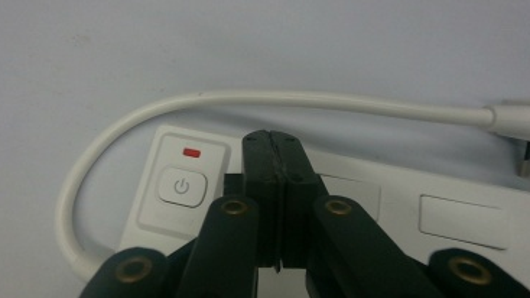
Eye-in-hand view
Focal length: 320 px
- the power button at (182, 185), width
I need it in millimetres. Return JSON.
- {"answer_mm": 17}
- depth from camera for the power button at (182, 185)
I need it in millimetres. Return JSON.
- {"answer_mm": 120}
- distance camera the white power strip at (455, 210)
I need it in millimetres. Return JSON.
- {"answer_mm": 113}
